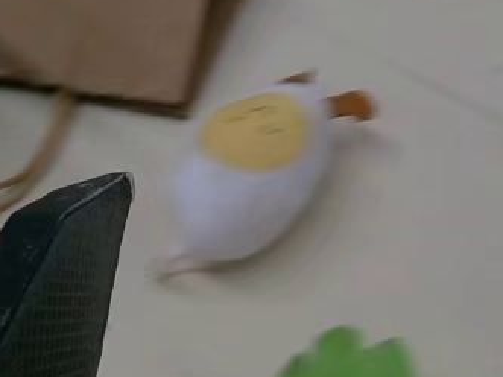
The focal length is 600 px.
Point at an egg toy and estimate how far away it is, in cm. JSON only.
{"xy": [254, 166], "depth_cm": 24.2}
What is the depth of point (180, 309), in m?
0.24
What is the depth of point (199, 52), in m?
0.36
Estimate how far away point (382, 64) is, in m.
0.36
